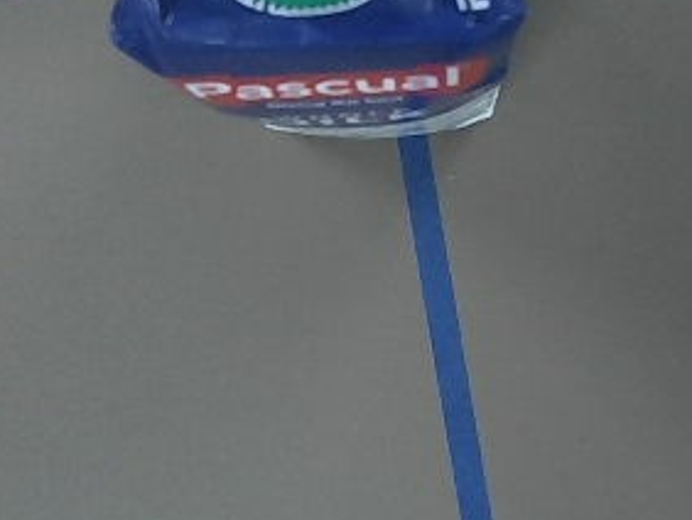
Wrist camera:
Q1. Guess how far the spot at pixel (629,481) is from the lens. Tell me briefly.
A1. 36.6 cm or so.

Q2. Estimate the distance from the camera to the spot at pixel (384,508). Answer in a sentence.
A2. The spot at pixel (384,508) sits about 37.3 cm away.

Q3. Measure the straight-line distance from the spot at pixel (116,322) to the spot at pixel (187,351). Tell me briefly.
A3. Looks like 2.5 cm.

